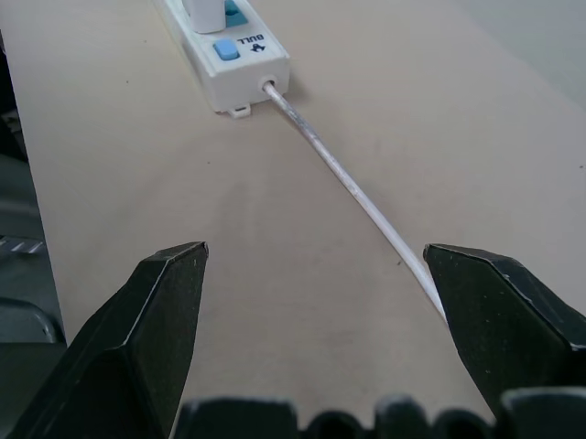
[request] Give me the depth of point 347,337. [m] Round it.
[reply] 0.17
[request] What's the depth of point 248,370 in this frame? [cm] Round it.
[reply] 16
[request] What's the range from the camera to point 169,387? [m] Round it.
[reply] 0.07
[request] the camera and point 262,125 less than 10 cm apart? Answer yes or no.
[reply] No
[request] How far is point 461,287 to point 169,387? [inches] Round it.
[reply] 3
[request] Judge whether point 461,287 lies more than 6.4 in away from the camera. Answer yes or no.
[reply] No
